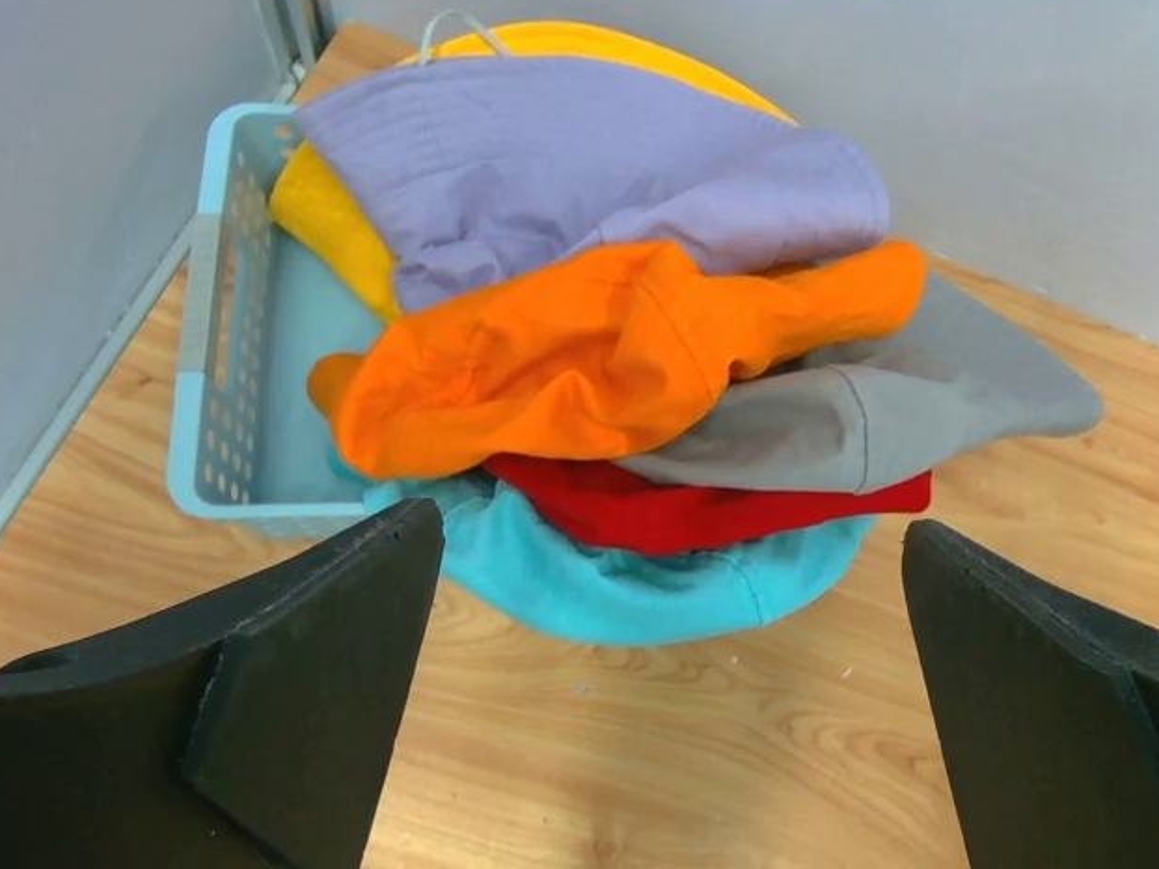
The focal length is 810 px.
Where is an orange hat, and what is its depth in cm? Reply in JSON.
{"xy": [595, 357], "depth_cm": 31.5}
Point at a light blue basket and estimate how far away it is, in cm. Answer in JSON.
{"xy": [224, 377], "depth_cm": 36.6}
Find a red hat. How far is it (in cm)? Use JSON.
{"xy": [690, 510], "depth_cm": 31.5}
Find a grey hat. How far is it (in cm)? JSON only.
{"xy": [884, 401], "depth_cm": 31.0}
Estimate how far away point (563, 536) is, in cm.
31.8
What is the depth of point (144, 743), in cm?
6.7
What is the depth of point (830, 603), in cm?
45.5
